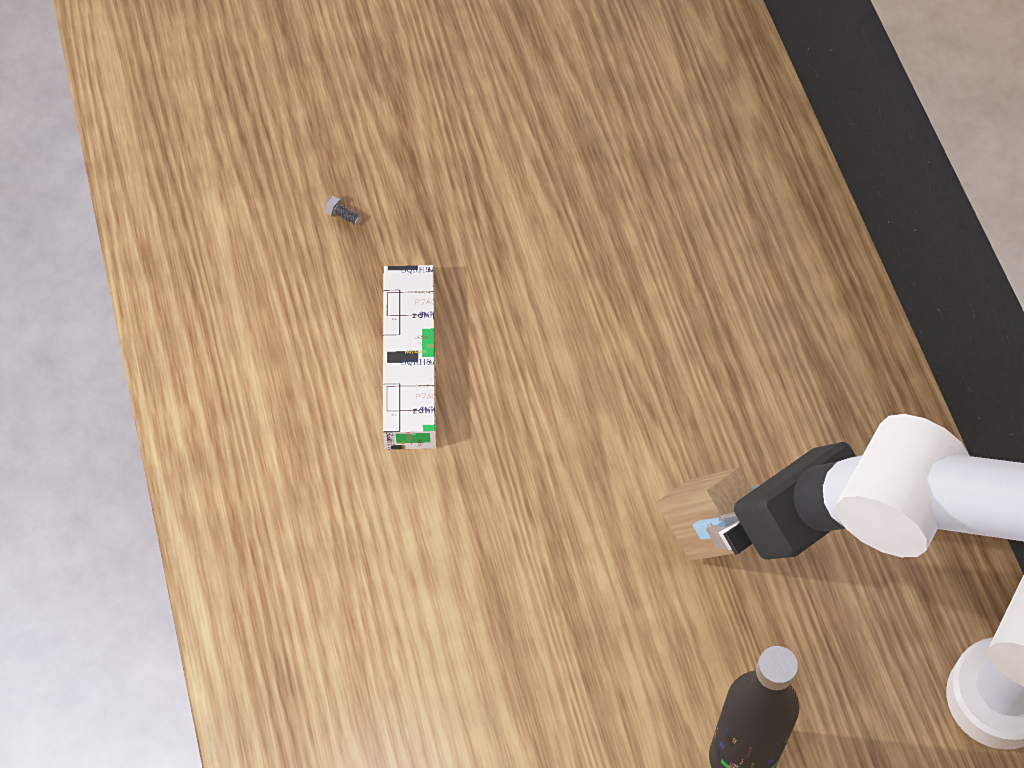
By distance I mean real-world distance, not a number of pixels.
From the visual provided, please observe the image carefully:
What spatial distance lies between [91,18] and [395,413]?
0.636 meters

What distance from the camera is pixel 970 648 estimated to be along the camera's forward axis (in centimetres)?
158.8

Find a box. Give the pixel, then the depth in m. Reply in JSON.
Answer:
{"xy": [409, 358], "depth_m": 1.728}

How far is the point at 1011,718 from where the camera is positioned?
1554mm

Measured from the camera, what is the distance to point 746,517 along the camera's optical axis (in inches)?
57.01

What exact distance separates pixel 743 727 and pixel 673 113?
2.473 ft

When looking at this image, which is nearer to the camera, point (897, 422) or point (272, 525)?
point (897, 422)

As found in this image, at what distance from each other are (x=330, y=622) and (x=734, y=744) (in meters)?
0.395

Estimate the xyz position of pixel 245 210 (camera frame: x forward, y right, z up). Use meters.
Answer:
(1.859, -0.280, 0.182)

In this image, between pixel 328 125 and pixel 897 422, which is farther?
pixel 328 125

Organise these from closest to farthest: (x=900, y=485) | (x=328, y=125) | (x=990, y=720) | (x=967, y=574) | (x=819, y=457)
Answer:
(x=900, y=485), (x=819, y=457), (x=990, y=720), (x=967, y=574), (x=328, y=125)

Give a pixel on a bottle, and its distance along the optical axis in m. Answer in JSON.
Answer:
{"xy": [757, 714], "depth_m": 1.418}

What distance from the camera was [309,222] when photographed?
1.852 meters

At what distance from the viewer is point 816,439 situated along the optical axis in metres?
1.729

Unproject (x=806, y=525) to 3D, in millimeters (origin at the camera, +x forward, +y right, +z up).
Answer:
(1429, 238, -114)

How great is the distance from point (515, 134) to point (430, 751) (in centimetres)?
68.9

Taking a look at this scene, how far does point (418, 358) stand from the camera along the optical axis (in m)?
1.728

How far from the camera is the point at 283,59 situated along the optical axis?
196.0 cm

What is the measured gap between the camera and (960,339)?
1676 millimetres
